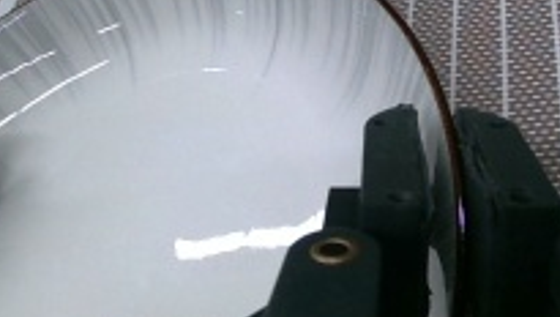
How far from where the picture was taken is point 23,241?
7.16 inches

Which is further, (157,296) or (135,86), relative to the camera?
(135,86)

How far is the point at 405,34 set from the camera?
10.2cm

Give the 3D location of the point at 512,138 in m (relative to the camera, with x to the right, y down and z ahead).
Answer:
(0.035, -0.003, 0.085)

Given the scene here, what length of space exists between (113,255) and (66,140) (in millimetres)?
46

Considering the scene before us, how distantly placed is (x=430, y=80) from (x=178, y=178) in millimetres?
90

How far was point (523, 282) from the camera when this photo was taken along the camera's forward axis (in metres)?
0.071

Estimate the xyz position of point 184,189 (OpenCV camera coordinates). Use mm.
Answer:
(-24, 8, 161)

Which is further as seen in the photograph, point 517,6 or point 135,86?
point 135,86

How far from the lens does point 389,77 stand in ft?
0.389

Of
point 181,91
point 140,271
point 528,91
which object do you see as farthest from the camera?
point 181,91

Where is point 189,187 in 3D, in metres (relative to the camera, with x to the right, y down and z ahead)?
(-0.022, 0.007, 0.161)

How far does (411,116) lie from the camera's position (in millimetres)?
95

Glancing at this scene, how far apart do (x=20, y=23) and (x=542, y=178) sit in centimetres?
16.3

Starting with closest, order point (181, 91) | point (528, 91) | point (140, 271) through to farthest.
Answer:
point (528, 91)
point (140, 271)
point (181, 91)

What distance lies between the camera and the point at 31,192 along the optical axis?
0.188m

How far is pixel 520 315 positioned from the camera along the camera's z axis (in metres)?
0.073

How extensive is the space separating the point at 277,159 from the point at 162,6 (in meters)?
0.062

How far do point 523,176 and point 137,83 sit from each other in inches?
5.27

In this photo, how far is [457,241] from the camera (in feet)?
0.265

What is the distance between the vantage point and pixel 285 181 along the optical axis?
140mm

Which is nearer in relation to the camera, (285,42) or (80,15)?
(285,42)

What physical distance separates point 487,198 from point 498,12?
0.294 ft
